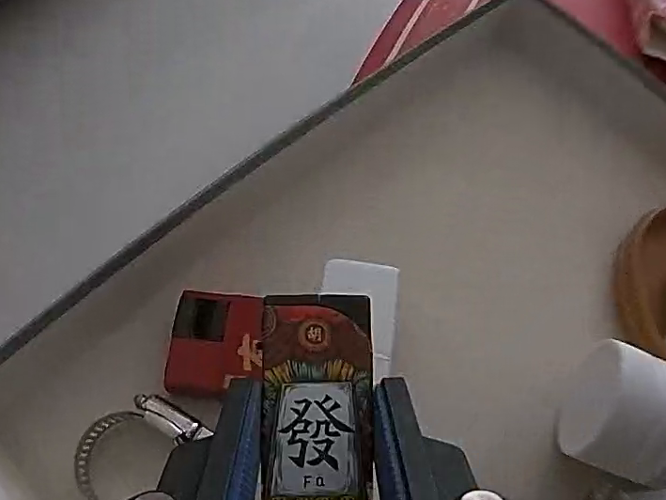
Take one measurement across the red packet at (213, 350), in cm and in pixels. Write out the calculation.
Actual size: about 3.4 cm
Endpoints: (210, 398), (219, 292)
Size in pixels = sqrt((219 - 210)^2 + (398 - 292)^2) = 106 px
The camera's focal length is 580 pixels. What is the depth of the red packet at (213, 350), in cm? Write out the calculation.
Depth = focal length * actual size / size in pixels = 580 * 3.4 / 106 = 18.6 cm
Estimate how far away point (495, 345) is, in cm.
18.8
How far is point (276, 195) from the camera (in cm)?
20.3
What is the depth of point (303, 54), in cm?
87.9
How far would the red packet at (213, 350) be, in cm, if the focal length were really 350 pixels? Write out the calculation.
Depth = focal length * actual size / size in pixels = 350 * 3.4 / 106 = 11.2 cm
